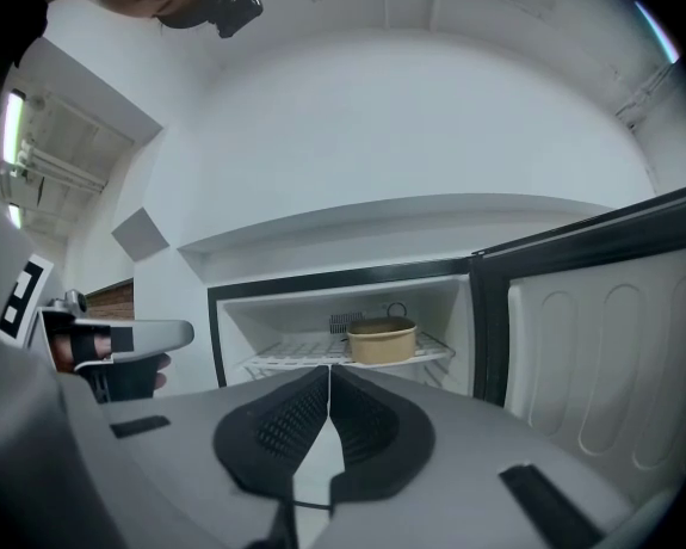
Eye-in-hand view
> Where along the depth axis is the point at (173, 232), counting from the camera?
603 mm
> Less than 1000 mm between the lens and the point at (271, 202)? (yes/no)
Yes
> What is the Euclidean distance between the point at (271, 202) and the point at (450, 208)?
667 mm
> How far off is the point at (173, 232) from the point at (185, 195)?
194 mm
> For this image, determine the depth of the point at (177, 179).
609 mm
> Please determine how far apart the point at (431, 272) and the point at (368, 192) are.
414 mm
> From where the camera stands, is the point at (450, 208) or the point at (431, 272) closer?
The point at (431, 272)
